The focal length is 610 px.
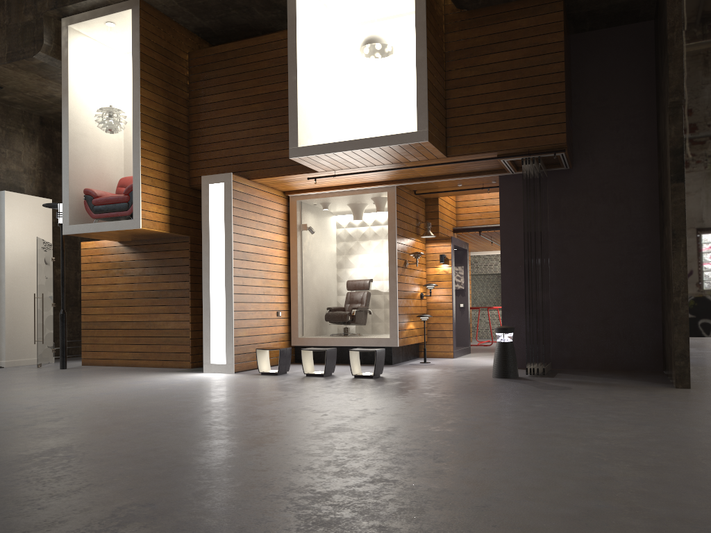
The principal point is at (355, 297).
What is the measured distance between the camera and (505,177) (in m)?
9.69

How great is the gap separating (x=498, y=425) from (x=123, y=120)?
7993 millimetres

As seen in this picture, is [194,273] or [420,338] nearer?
[194,273]

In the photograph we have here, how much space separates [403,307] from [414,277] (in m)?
0.84

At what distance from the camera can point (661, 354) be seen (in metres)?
8.80

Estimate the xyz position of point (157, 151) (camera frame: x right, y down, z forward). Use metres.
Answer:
(-3.11, -2.29, 9.65)

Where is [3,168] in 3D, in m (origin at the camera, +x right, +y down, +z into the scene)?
(-6.85, -2.51, 11.96)

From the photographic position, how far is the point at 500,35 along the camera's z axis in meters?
8.36

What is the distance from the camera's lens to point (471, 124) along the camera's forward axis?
27.9 ft

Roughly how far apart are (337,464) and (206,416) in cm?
217

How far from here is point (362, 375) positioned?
8.49 meters

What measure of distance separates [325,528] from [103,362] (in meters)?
9.50

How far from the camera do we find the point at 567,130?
27.2ft

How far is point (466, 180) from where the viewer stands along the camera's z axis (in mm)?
10217

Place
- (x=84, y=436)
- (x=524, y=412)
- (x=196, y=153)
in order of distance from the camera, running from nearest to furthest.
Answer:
1. (x=84, y=436)
2. (x=524, y=412)
3. (x=196, y=153)

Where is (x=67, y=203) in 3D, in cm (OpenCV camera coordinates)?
(-463, -150, 987)

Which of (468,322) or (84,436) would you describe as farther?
(468,322)

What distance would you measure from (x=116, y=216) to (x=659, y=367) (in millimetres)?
8483

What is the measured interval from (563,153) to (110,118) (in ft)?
22.5

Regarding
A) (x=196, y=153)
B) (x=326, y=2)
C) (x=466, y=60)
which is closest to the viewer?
(x=466, y=60)

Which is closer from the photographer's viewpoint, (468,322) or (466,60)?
(466,60)

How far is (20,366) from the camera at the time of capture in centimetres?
1135

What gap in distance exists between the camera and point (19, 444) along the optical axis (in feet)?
14.6
